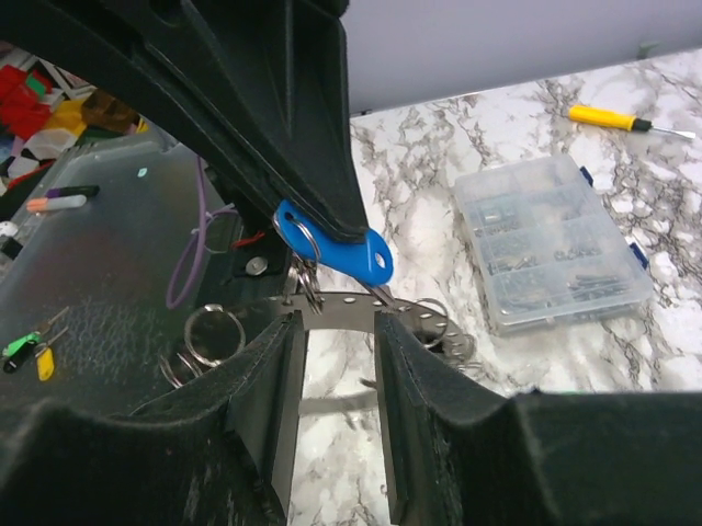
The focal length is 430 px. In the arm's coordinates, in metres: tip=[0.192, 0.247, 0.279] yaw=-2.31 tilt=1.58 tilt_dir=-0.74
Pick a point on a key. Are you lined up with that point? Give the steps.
Key: at (335, 250)
Going straight down, the gripper lands at: (418, 499)
Gap right in the image ≈ 0.006 m, ignoring height (the point only appears left of the landing spot because of the viewpoint)
Gap up in the image ≈ 0.008 m
Image right, in the arm's axes = (cos(yaw), sin(yaw)) = (cos(-2.31), sin(-2.31)) = (-0.674, -0.739)
Image up, in the arm's axes = (-sin(yaw), cos(yaw)) = (0.739, -0.674)
Move = gap right × image right + gap up × image up = 0.006 × (-0.674, -0.739) + 0.008 × (0.739, -0.674) = (0.002, -0.010) m
Goal = tip + move = (0.192, 0.247) + (0.002, -0.010) = (0.194, 0.237) m
Length of the move = √(0.002² + (-0.010)²) = 0.010 m
Lined up (within 0.02 m)? 0.010 < 0.02, so yes
